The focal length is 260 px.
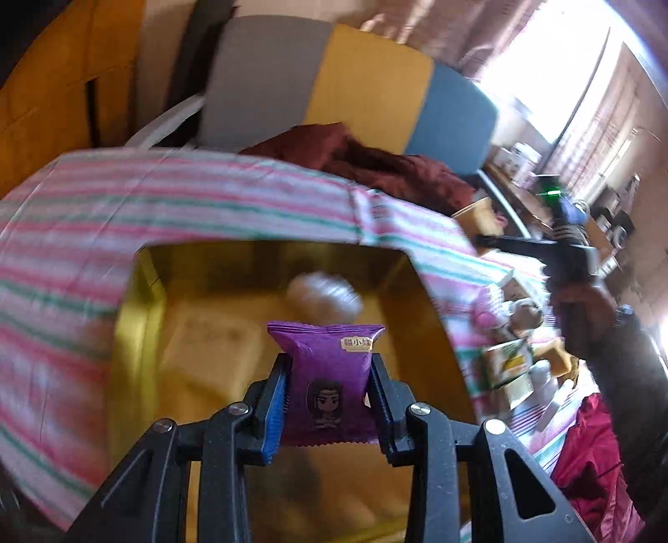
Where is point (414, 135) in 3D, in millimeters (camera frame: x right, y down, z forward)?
(321, -580, 787)

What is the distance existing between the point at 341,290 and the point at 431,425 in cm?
17.6

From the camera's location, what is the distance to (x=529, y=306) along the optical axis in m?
0.301

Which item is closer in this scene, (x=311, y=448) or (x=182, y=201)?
(x=311, y=448)

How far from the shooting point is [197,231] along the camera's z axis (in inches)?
10.82

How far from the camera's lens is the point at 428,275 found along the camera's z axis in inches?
13.54

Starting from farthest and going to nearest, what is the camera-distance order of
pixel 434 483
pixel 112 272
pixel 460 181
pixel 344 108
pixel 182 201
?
pixel 344 108 > pixel 460 181 > pixel 182 201 > pixel 112 272 > pixel 434 483

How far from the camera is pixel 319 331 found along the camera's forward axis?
120 mm

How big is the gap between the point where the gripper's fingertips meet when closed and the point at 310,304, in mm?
103

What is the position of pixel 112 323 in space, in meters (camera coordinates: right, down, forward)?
(-0.211, 0.030, 0.185)

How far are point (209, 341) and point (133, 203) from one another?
0.268m

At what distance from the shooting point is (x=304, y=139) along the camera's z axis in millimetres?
473

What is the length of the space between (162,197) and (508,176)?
1.501m

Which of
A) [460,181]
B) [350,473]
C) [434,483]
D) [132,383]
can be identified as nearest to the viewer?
[434,483]

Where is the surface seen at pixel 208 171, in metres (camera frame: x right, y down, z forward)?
(-0.192, -0.194, 0.346)

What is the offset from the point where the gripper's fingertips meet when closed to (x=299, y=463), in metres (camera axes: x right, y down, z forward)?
(-0.022, 0.103, 0.042)

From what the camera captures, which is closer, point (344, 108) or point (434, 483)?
point (434, 483)

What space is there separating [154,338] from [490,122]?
4.111 ft

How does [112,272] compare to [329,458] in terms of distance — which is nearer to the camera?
[329,458]

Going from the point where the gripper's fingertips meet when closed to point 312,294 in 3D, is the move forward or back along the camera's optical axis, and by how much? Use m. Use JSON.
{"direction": "forward", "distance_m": 0.096}

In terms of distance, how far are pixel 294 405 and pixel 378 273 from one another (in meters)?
0.215

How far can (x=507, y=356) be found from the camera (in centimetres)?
27.0

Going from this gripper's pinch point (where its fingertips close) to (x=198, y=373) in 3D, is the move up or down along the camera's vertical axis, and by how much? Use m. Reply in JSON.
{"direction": "down", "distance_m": 0.022}

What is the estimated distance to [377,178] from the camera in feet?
1.615

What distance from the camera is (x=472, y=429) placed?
0.222 ft

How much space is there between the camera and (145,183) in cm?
29.9

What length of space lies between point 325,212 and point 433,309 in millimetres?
207
